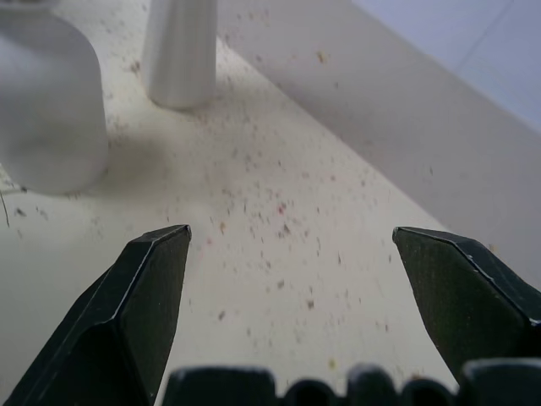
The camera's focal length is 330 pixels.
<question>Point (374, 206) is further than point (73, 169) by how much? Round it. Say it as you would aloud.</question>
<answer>twelve centimetres</answer>
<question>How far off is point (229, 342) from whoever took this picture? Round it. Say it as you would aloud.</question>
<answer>twenty-four centimetres</answer>
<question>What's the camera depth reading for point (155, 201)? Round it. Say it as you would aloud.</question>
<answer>twenty-eight centimetres</answer>
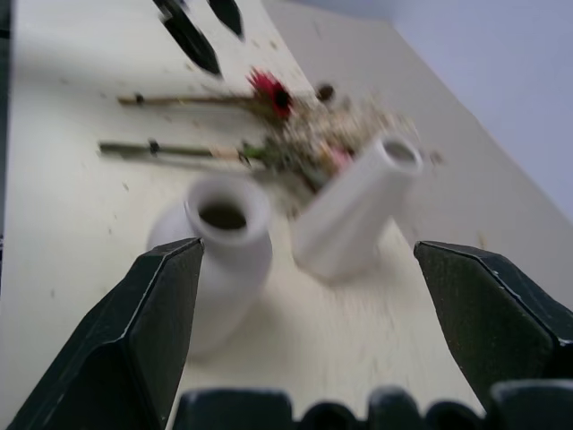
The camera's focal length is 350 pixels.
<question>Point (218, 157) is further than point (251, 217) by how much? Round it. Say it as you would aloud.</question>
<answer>seventeen centimetres</answer>
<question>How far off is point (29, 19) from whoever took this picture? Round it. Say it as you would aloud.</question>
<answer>forty-two centimetres</answer>
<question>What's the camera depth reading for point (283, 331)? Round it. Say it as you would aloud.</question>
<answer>thirty centimetres</answer>
